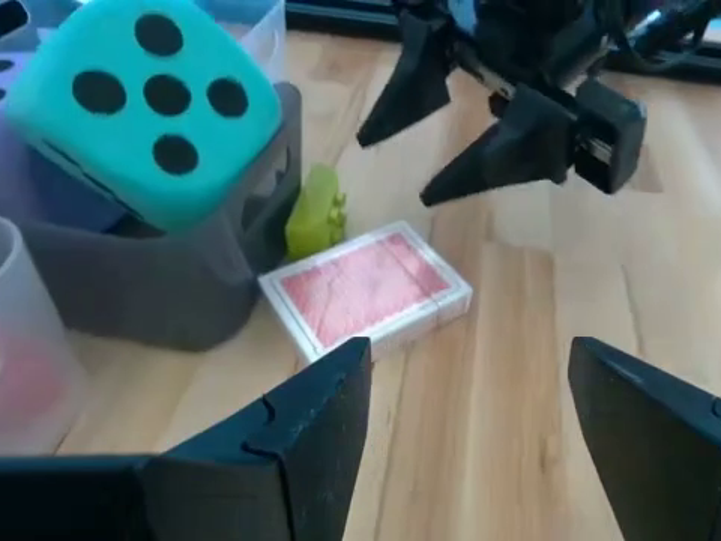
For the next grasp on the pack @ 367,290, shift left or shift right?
left

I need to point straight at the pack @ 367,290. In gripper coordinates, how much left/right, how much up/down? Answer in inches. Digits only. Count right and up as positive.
[-1.8, -1.5]

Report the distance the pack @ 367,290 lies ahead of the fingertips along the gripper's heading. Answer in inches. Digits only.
5.4

